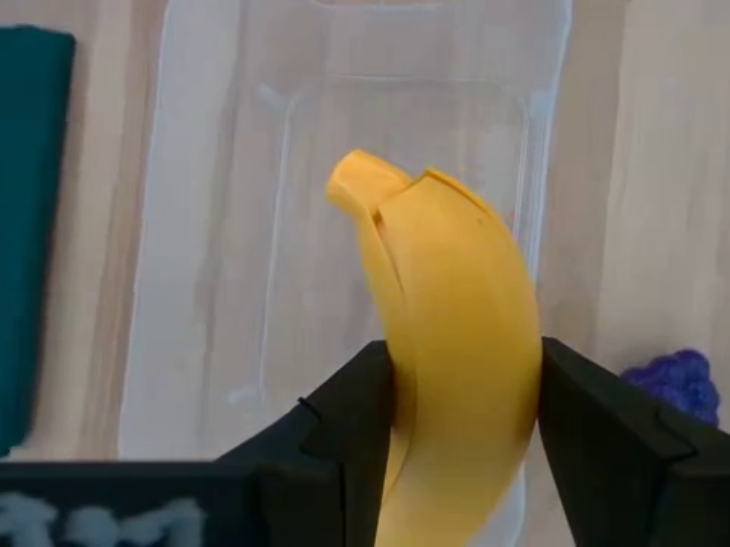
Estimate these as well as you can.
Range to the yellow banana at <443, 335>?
9 cm
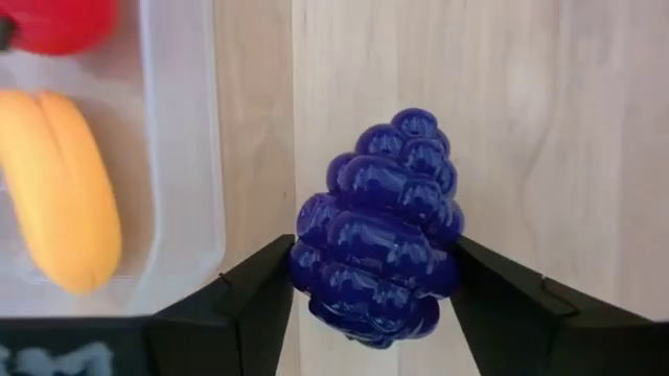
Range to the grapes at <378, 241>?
9 cm
